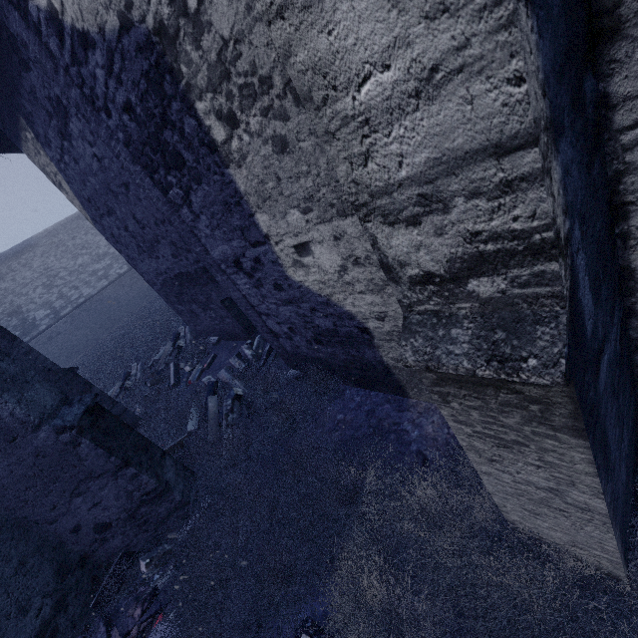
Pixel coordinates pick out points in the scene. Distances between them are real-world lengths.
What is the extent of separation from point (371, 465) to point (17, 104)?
363 inches

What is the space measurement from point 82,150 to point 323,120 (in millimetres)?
7241

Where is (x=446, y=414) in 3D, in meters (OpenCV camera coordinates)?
(0.66, 0.50, 1.66)

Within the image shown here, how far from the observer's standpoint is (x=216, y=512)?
13.4 feet

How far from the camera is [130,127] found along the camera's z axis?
140 inches

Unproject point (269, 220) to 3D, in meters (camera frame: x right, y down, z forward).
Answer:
(-0.51, -1.01, 3.29)

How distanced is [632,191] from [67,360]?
3008 cm

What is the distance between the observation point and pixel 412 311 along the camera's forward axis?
4.65ft

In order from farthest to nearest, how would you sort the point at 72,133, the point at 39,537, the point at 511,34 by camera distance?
the point at 72,133
the point at 39,537
the point at 511,34

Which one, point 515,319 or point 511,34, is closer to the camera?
point 511,34

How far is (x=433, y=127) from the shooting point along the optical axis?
0.89 metres

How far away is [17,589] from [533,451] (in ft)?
17.1

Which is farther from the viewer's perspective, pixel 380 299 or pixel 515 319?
pixel 380 299

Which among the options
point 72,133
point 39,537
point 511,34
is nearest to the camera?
point 511,34

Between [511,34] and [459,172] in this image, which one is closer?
[511,34]

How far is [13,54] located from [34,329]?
23.7 meters

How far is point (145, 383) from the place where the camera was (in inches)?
357

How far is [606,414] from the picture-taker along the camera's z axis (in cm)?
146

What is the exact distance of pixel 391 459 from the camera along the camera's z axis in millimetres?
3461

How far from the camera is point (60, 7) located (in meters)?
2.88

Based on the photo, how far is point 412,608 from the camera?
233 centimetres

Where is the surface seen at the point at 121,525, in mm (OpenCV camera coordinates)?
(-2547, 2662, 4105)

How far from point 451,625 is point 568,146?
9.32 feet
